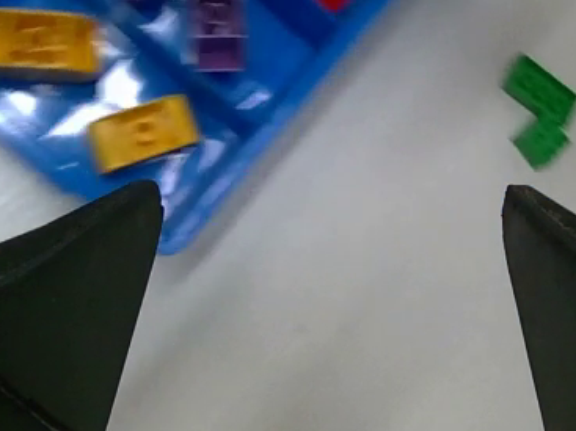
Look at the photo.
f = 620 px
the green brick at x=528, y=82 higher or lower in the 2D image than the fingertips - higher
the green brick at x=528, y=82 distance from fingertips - 376 mm
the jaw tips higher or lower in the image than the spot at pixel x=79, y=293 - higher
